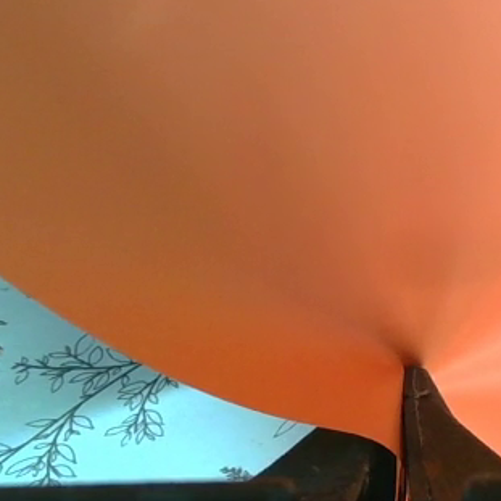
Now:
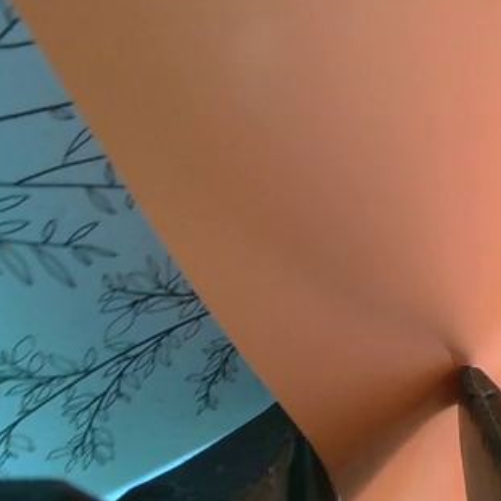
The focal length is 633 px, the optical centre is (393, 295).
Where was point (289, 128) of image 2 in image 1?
[328, 147]
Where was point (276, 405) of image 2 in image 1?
on the gripper
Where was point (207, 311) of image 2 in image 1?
moved
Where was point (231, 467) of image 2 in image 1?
on the gripper
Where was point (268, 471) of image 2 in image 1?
on the gripper
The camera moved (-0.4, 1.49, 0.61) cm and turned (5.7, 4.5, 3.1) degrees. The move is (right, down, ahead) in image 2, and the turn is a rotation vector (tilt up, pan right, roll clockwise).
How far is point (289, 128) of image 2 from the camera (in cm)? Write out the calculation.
In image 1: (328, 147)
Lens distortion: small
With the camera's turn undone = (328, 147) rotated by (-5.7, -4.5, -3.1) degrees = (273, 216)
Shift in y = 216 - 128 = 88 px
Pixels from centre = 216 - 295 = -79 px
Depth = (focal length · move down - pixels from centre · move ahead) / shift = (633 · 1.49 - (-79) · 0.61) / 88 = (943.17 - (-48.19)) / 88 = 991.36 / 88 = 11.3 cm
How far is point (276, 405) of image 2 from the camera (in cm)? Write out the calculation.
In image 1: it moves with the camera, so can't triangulate
Estimated depth ≈ 11.6 cm
